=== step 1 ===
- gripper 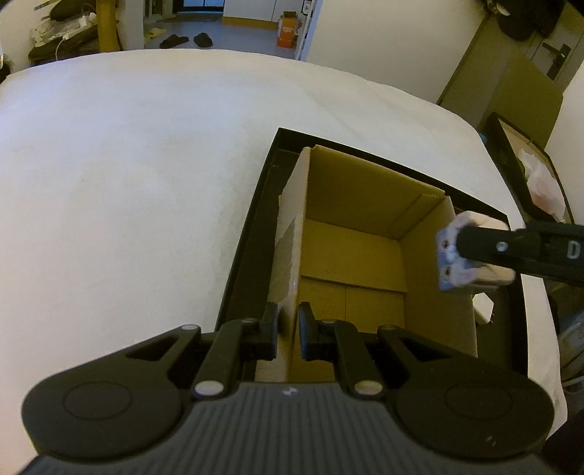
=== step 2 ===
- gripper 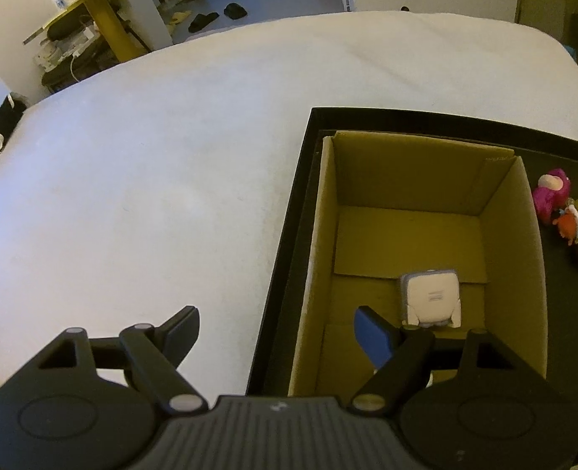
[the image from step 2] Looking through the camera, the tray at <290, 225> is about 277 millimetres away.
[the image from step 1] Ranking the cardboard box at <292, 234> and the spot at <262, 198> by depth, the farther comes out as the spot at <262, 198>.
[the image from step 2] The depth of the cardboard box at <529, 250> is 162 millimetres.
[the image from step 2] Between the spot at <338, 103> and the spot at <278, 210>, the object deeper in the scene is the spot at <338, 103>.
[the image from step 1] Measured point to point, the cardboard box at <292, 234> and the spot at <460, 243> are 102 millimetres apart.
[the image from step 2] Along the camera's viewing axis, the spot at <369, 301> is 245 millimetres out.
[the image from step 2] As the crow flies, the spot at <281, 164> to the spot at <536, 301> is 282 millimetres.
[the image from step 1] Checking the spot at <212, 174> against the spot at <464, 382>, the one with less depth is the spot at <464, 382>.
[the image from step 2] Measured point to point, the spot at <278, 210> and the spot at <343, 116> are 126 millimetres apart.
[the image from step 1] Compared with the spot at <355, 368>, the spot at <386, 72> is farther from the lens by 1233 millimetres.
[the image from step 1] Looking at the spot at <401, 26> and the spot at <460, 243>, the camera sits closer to the spot at <460, 243>.
